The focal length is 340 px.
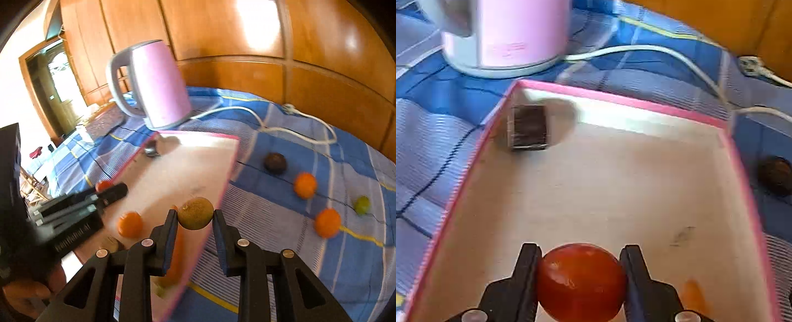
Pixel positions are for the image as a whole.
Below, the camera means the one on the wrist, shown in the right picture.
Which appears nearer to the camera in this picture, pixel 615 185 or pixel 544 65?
pixel 615 185

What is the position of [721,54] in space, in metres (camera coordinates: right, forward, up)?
(0.183, 0.441, 0.151)

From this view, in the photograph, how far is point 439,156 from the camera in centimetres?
23.6

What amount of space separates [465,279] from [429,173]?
0.296 ft

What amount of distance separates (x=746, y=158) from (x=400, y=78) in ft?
1.20

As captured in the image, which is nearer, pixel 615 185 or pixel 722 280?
pixel 722 280

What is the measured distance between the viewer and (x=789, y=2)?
1.309 feet

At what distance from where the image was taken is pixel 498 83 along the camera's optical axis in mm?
320

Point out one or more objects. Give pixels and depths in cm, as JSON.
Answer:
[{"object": "tomato", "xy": [582, 284], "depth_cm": 10.0}]

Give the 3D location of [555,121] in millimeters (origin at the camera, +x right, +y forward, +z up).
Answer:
(-33, 289, 34)

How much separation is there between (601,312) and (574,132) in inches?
7.66

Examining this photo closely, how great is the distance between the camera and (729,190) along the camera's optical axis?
0.25 metres

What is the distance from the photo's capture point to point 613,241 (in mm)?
211

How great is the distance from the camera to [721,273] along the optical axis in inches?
8.08

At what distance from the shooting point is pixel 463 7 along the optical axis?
0.881ft

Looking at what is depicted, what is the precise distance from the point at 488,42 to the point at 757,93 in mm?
343

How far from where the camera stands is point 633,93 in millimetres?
325

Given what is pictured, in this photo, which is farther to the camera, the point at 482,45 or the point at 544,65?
the point at 544,65
